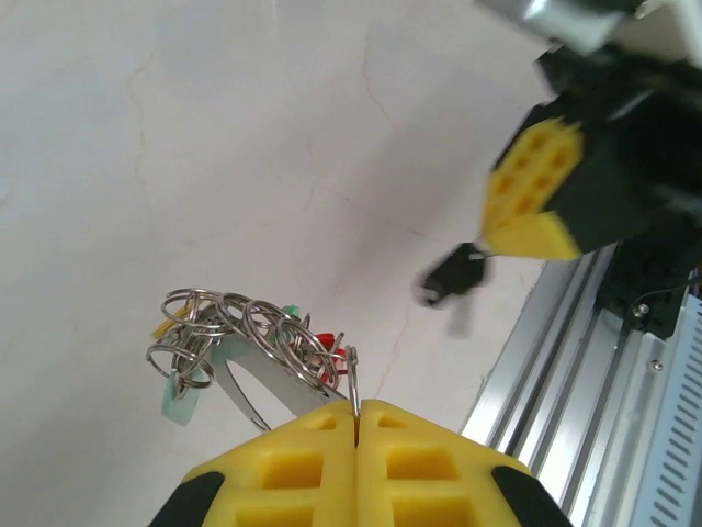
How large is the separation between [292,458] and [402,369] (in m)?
0.283

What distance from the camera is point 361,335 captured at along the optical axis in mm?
355

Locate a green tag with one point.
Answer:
[179, 403]

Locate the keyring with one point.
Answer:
(282, 336)

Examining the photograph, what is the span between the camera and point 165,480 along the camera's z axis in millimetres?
285

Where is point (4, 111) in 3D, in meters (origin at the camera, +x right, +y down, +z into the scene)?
(-0.338, -0.148, 0.417)

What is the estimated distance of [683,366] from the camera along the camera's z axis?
0.383 metres

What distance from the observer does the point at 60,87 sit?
0.443 meters

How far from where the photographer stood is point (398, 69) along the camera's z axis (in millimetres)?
535

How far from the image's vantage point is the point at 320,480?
67mm

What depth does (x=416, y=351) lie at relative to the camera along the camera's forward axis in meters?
0.355

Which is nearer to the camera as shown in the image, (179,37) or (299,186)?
(299,186)

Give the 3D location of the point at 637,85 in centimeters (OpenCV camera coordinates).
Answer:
(11.4, -7.1, 17.0)

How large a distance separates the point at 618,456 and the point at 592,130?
0.285 meters

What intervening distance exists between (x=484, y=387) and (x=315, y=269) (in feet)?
0.562

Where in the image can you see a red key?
(327, 340)

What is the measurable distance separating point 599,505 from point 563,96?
0.294 m

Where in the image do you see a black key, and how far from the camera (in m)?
(453, 273), 0.233 m

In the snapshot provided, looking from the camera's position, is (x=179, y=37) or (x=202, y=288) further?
(x=179, y=37)

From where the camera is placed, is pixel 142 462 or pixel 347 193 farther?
pixel 347 193

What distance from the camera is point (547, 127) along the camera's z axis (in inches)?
7.64
